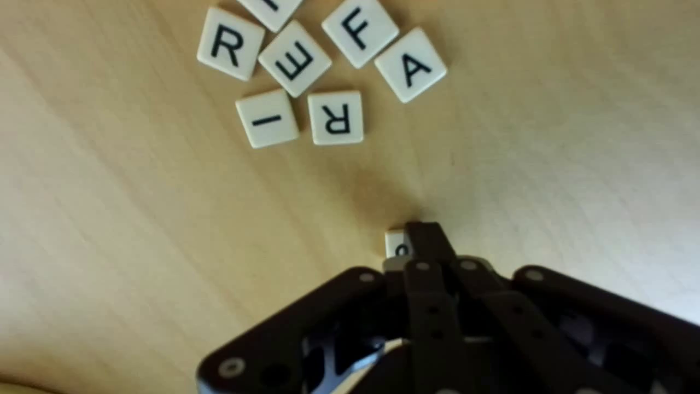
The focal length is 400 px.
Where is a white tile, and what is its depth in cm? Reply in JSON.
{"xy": [412, 67], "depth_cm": 13.7}
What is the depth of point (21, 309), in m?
0.19
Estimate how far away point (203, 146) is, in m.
0.15
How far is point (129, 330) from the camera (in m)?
0.20
